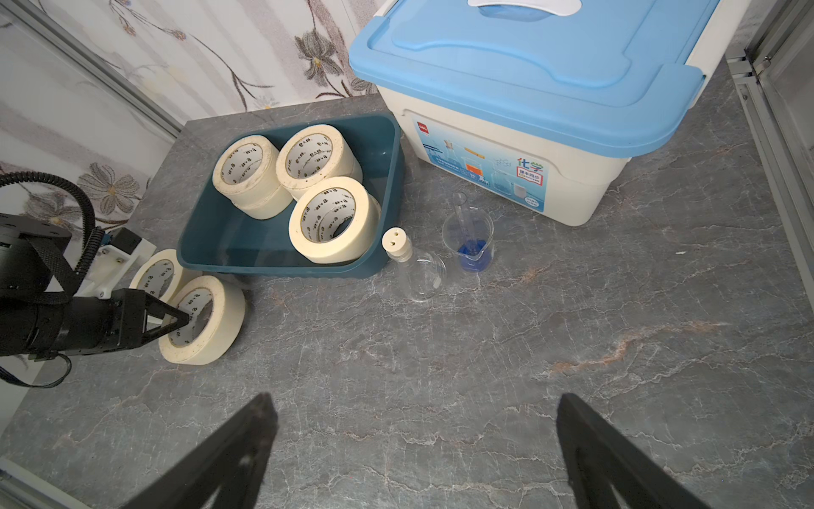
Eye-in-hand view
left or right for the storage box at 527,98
right

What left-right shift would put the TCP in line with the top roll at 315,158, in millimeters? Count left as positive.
166

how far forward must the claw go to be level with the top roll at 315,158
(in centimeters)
41.8

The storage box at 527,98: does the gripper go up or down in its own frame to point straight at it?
up

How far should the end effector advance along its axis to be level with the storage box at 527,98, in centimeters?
19.6

